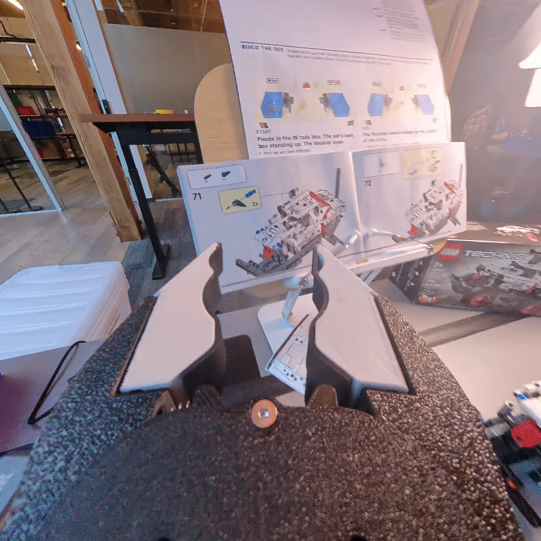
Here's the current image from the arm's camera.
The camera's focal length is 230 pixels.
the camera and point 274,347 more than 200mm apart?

Yes

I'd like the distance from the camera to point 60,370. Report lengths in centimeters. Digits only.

34.3

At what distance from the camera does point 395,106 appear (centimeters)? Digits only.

28.0

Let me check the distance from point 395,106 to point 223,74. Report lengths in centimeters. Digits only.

20.9

